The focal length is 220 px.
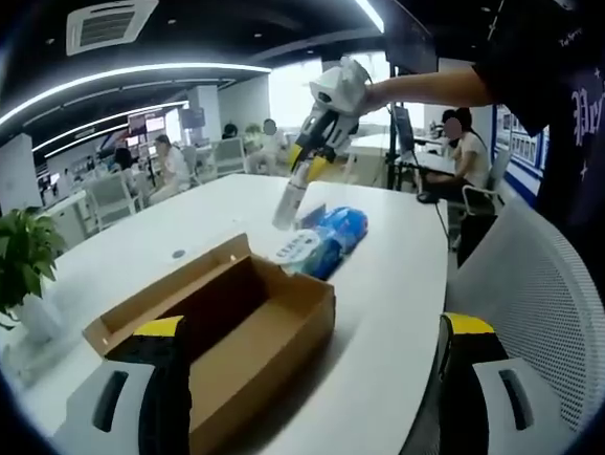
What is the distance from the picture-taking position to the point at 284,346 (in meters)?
0.20

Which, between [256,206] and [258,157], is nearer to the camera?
[256,206]

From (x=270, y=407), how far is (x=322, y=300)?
15.3 centimetres

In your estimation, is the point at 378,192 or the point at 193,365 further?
the point at 378,192

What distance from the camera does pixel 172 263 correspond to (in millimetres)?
483

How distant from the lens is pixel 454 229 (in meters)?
1.64

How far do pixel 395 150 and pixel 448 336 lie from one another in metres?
1.09

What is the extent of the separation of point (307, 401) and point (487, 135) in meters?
5.13

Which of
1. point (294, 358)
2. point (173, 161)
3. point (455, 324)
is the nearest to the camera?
point (455, 324)

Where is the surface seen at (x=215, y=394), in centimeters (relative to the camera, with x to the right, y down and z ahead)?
(-11.5, 21.6, 21.0)

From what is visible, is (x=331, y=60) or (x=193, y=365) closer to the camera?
(x=193, y=365)

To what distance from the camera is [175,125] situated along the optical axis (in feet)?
16.04

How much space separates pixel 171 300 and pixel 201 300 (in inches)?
5.41

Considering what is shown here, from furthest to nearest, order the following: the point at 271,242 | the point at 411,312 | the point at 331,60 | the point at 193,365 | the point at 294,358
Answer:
the point at 331,60
the point at 271,242
the point at 411,312
the point at 193,365
the point at 294,358

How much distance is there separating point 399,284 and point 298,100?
5.59 metres

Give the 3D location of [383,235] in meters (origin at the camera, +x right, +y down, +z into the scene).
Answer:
(0.206, 0.020, 0.539)

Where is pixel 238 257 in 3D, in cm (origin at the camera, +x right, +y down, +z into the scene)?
(-11.7, 5.4, 38.9)

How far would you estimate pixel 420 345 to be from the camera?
10.07 inches

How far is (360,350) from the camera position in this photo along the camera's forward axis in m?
0.27

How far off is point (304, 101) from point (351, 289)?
5506 millimetres

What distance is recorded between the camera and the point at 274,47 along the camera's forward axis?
3.73m

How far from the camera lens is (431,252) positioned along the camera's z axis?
0.45m

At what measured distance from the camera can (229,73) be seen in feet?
15.80
